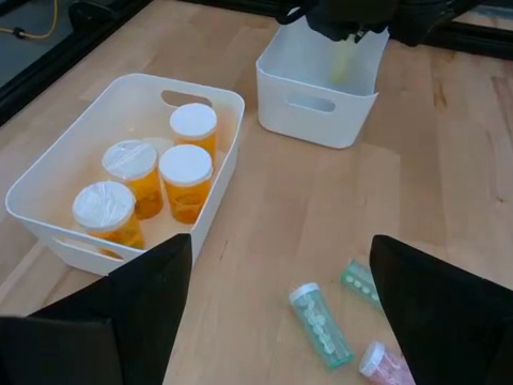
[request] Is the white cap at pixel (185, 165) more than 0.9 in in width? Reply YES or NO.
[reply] YES
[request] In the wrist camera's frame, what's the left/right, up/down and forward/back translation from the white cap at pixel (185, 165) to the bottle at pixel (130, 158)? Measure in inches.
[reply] 1.8 in to the left / 0.2 in up / 0.0 in back
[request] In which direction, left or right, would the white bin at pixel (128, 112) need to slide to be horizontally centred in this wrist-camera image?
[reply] Right
